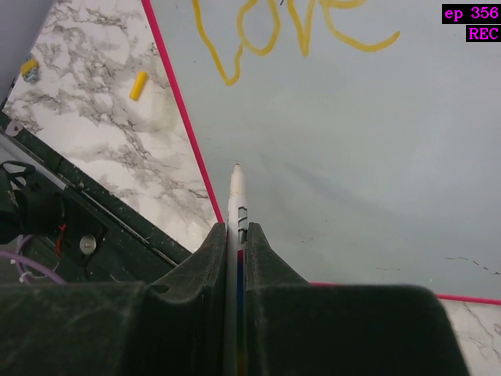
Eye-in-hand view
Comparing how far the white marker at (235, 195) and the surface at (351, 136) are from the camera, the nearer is the white marker at (235, 195).
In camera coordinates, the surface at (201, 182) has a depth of 40 cm.
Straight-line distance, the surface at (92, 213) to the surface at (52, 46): 32 cm.
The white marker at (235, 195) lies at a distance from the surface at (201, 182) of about 25 cm.
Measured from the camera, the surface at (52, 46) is 53 cm away.
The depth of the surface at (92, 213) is 45 cm.
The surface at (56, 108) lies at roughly 51 cm from the camera.
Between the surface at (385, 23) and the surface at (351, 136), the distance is 7 cm.
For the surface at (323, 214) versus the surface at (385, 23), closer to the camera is the surface at (385, 23).
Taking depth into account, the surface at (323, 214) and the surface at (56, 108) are 48 cm apart.
